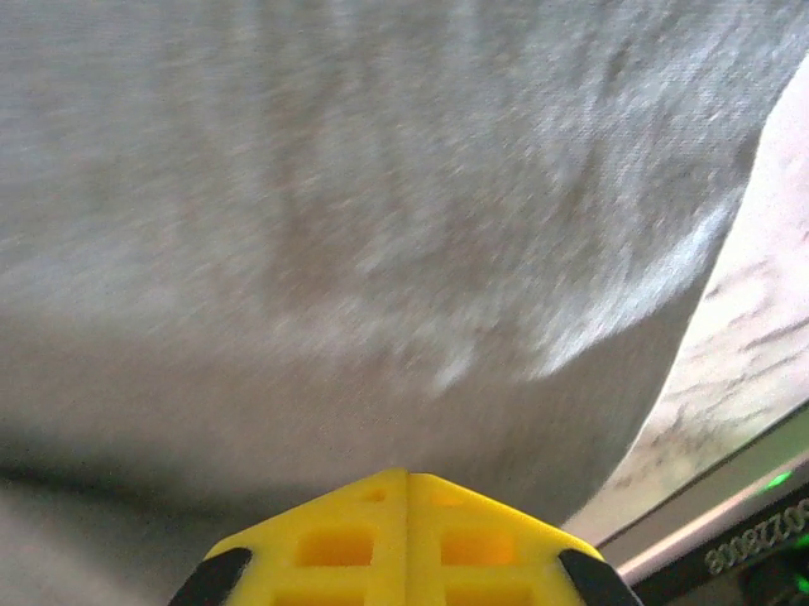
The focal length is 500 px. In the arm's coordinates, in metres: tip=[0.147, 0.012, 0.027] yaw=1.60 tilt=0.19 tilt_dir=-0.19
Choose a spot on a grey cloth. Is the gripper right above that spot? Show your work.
Grey cloth: at (326, 243)
Spot straight below the gripper: (412, 402)
Offset right in the image: about -0.016 m
Offset up in the image: about 0.040 m
Image right, in the arm's axes = (cos(yaw), sin(yaw)) = (cos(1.60), sin(1.60)) = (-0.029, 1.000)
Image up, in the arm's axes = (-sin(yaw), cos(yaw)) = (-1.000, -0.029)
Move = offset right * image right + offset up * image up = -0.016 * (-0.029, 1.000) + 0.040 * (-1.000, -0.029) = (-0.040, -0.017) m
Target = tip + move = (0.147, 0.012) + (-0.040, -0.017) = (0.107, -0.005) m
Distance to move = sqrt((-0.040)^2 + (-0.017)^2) = 0.043 m
Lined up (within 0.02 m)? 0.043 >= 0.02, so no
